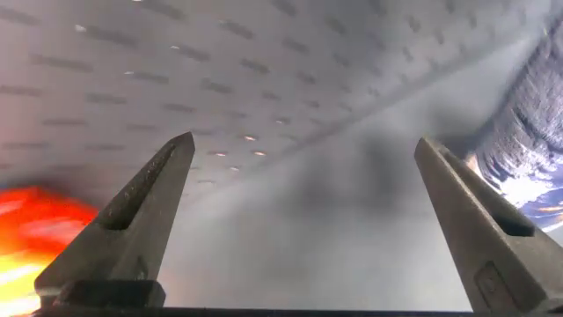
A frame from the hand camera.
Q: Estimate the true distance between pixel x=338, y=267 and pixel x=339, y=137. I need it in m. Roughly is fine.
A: 0.10
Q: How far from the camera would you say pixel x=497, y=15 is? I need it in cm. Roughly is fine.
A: 20
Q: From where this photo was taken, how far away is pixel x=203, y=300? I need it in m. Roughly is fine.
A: 0.20
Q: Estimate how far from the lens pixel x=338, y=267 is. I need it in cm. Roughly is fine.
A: 19
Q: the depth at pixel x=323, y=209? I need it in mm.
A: 209
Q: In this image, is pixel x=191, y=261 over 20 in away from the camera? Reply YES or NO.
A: NO.
